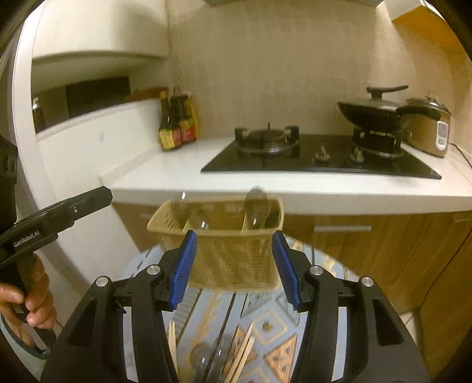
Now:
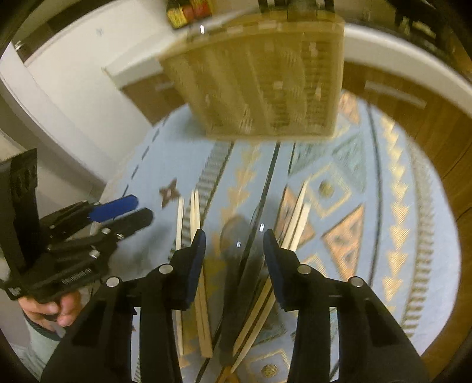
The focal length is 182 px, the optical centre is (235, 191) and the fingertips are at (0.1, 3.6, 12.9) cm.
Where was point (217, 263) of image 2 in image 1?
[188, 371]
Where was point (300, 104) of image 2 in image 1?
[249, 272]
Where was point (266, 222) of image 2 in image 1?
[222, 348]
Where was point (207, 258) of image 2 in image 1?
[180, 369]
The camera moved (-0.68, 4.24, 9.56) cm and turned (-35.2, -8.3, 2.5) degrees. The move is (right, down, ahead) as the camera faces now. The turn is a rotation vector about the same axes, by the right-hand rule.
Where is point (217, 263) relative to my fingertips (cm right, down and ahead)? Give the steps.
Match in image 1: (188, 371)
Lens distortion: too large to triangulate
Depth ≈ 17.0 cm
Right of the camera ≈ -1.8 cm
Down from the camera ≈ 7.1 cm
Offset = (right, down, depth) - fingertips = (-1.8, 7.1, 17.0) - (0.1, 3.6, 12.9) = (-1.9, 3.5, 4.1) cm
Between the fingers? no
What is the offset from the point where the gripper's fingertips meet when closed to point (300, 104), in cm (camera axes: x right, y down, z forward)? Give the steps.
Match in image 1: (249, 272)
Lens distortion: too large to triangulate
Depth ≈ 15.8 cm
Right of the camera ≈ 6.4 cm
Down from the camera ≈ -8.7 cm
Offset = (right, down, depth) - fingertips = (6.4, -8.7, 15.8) - (0.1, 3.6, 12.9) = (6.3, -12.3, 2.9) cm
Between the fingers? no
